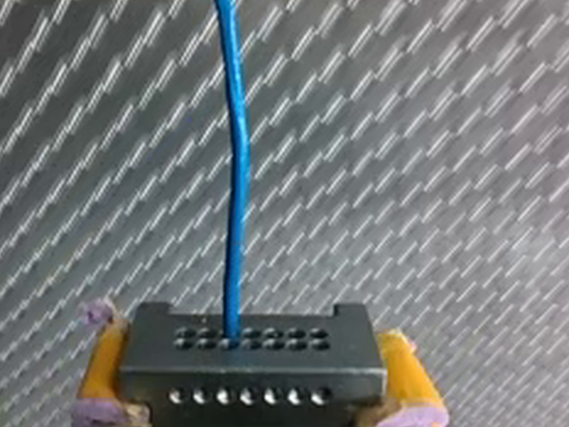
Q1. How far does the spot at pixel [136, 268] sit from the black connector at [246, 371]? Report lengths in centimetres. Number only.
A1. 24.3

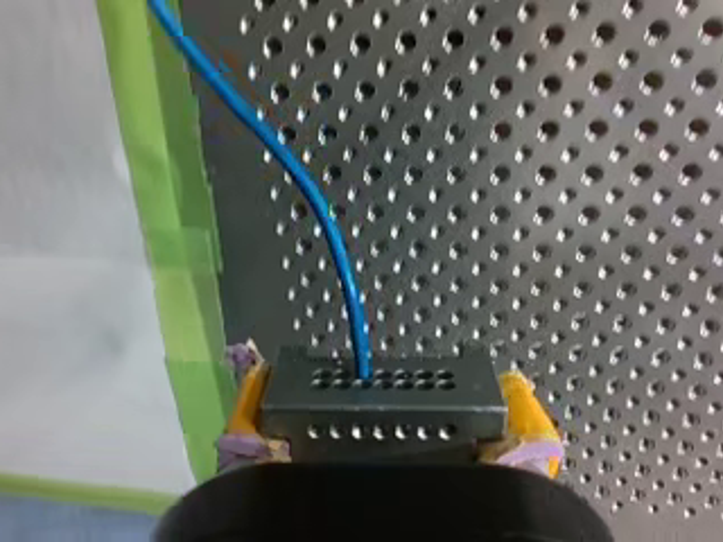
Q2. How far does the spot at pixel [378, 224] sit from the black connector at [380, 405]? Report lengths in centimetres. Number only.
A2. 22.5

